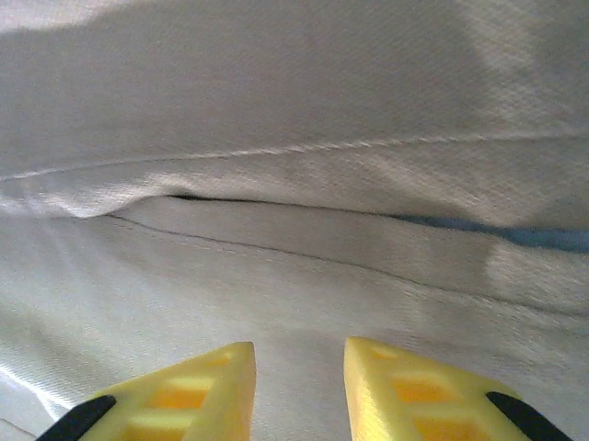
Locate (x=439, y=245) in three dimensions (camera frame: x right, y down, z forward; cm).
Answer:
(3.8, 0.7, 9.5)

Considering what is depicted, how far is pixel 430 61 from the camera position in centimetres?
8.1

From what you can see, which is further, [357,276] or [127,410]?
[357,276]

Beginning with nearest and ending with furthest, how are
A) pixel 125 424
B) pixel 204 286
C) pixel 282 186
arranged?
pixel 125 424 → pixel 282 186 → pixel 204 286

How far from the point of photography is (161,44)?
0.353 ft

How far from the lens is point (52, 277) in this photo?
17.9 cm

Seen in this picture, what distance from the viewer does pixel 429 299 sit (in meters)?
0.102

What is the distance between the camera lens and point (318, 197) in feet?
0.343

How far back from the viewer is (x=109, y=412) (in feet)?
0.196

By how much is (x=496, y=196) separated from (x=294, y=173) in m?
0.053

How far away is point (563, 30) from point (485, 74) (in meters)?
0.015

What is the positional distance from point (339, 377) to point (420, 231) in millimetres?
62

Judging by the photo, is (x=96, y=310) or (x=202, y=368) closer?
(x=202, y=368)

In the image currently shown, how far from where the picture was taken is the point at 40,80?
0.438 feet

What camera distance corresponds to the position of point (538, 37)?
0.237 ft

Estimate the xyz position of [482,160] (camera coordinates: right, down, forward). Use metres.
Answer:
(0.044, -0.014, 0.084)

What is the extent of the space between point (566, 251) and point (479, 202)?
0.023m
